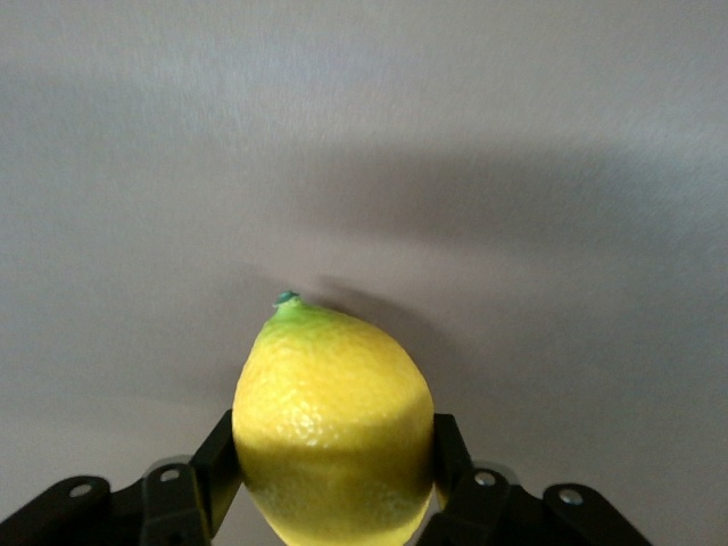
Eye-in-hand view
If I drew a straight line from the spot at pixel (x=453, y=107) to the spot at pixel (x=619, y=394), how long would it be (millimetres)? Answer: 125 mm
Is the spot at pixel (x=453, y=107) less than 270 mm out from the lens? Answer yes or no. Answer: yes
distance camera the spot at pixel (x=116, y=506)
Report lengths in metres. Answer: 0.11 m
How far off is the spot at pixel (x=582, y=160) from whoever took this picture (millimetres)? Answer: 147 mm
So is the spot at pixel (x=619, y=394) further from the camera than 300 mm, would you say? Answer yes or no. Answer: no
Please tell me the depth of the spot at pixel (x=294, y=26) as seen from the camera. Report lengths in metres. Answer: 0.14 m
